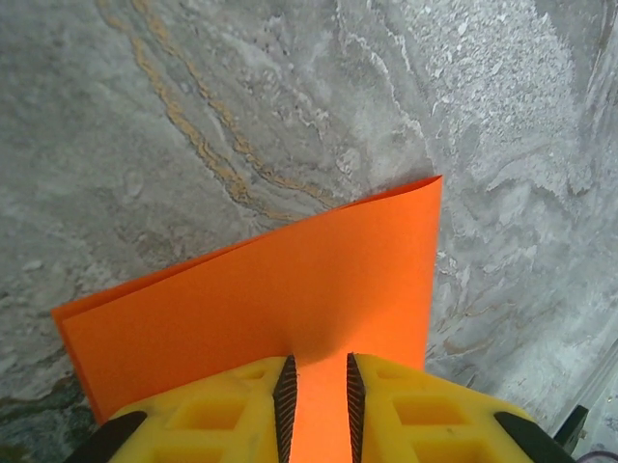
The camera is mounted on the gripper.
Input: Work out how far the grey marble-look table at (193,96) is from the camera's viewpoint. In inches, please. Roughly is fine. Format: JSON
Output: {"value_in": 2}
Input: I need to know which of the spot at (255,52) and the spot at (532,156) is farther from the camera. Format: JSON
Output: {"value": "spot at (532,156)"}
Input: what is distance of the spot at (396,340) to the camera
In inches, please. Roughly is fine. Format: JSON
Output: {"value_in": 5}
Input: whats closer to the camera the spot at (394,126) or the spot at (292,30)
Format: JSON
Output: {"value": "spot at (292,30)"}
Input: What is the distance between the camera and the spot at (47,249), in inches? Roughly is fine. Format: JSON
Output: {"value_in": 2}
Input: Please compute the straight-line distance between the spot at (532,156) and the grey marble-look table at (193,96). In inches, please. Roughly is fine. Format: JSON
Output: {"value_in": 5}
